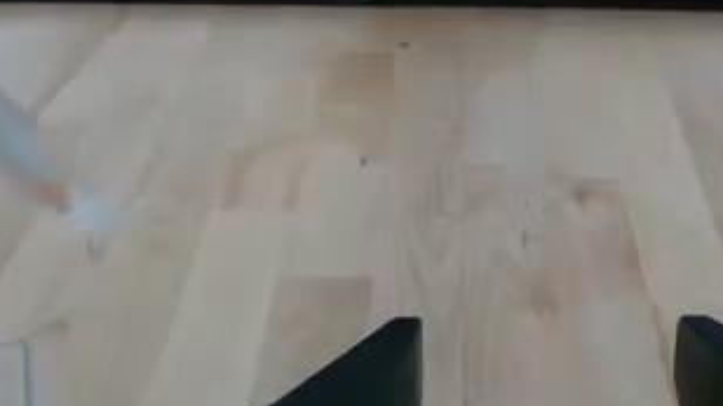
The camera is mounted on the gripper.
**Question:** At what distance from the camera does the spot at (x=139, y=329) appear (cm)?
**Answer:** approx. 37.9 cm

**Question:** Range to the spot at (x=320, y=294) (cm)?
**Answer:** approx. 38.5 cm

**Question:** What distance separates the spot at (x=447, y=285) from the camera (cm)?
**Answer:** approx. 38.2 cm

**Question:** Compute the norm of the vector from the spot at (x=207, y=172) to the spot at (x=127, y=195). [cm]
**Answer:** approx. 4.5 cm

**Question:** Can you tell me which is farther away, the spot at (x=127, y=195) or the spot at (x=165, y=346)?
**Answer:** the spot at (x=127, y=195)

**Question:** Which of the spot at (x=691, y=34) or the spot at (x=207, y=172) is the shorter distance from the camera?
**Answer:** the spot at (x=207, y=172)

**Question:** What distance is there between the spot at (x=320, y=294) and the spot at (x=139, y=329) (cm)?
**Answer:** approx. 8.6 cm

